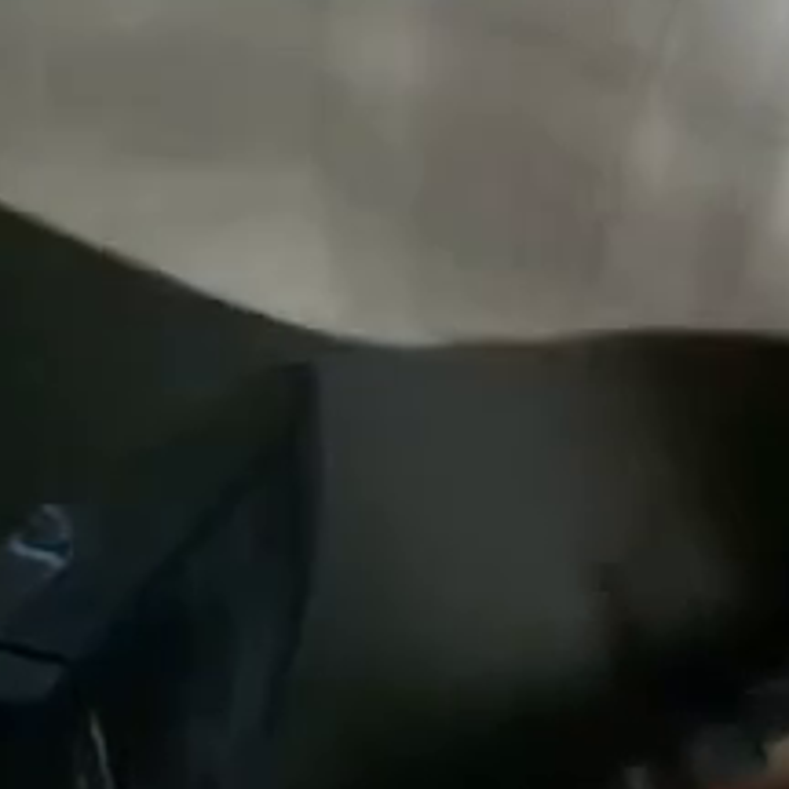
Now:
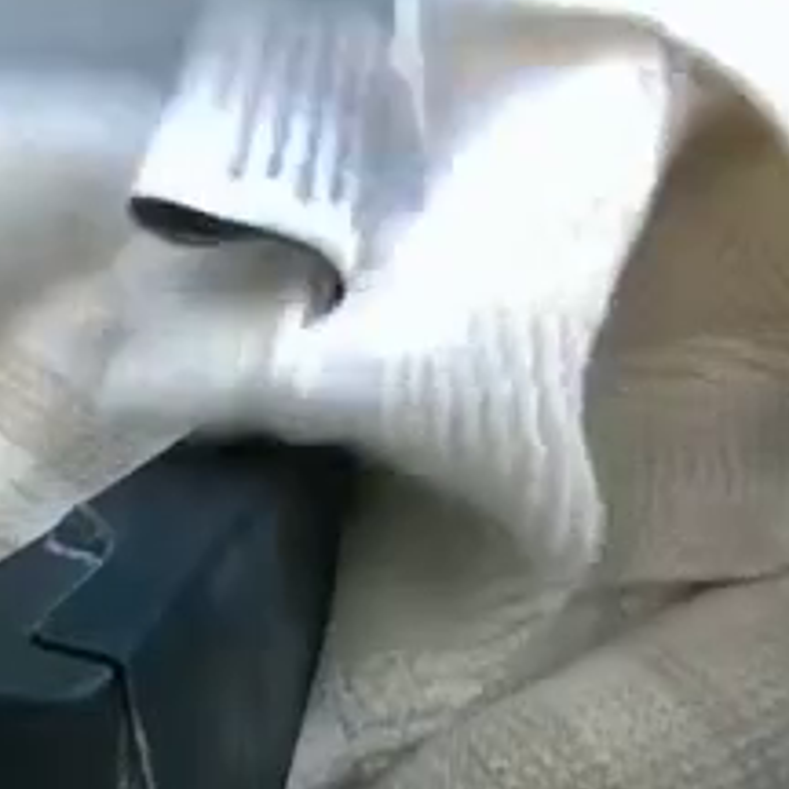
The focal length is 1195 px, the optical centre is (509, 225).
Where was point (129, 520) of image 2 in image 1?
on the gripper
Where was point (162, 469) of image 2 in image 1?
on the gripper
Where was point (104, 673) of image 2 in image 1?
on the gripper
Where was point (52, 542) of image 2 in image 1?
on the gripper
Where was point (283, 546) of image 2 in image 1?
on the gripper
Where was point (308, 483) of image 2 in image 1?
on the gripper
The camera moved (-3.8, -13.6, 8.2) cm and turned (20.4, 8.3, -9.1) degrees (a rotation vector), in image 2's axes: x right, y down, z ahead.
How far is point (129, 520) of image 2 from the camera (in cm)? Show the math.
Match in image 1: it moves with the camera, so can't triangulate
Depth ~ 7.3 cm
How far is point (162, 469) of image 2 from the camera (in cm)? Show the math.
Match in image 1: it moves with the camera, so can't triangulate
Depth ~ 8.1 cm
